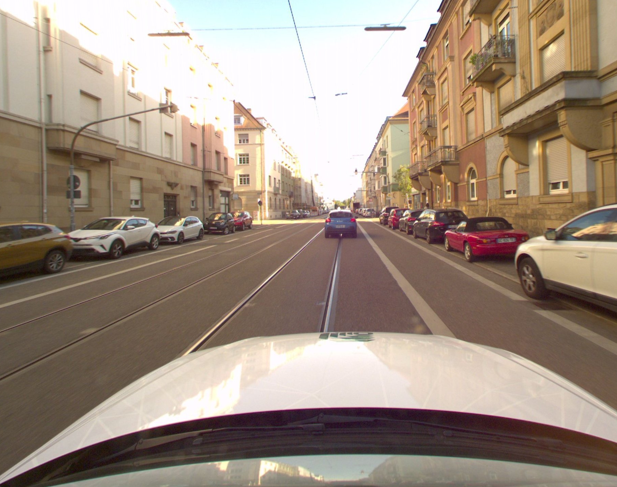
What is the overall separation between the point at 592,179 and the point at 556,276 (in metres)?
6.45

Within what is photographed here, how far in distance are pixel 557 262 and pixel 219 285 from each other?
611cm

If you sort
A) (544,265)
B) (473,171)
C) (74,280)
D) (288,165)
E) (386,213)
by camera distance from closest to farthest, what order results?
(544,265) < (74,280) < (473,171) < (386,213) < (288,165)

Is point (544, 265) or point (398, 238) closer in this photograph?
point (544, 265)

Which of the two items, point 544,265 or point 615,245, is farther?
point 544,265

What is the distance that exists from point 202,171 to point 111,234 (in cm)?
1781

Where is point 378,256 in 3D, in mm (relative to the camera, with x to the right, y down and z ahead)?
(2230, 390, 10389)

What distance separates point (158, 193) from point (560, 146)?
74.2 feet

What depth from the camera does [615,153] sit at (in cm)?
790

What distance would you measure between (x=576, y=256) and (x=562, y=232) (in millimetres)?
560

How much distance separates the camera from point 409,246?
43.0ft

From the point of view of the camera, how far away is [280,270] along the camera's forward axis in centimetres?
845

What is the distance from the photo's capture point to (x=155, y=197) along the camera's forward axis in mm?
22762

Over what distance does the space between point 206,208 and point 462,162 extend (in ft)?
72.2

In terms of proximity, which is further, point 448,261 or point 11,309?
point 448,261

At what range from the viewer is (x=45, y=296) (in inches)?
286

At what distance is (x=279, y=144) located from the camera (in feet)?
205

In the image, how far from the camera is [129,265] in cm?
1105

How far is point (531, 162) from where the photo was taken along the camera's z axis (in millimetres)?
11574

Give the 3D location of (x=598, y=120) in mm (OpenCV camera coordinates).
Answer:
(8238, -3414, 8279)

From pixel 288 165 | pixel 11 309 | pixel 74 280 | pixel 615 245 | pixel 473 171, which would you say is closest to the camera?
pixel 615 245

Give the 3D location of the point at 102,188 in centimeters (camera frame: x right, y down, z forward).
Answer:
(-1058, -292, 1814)

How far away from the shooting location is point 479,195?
17770mm
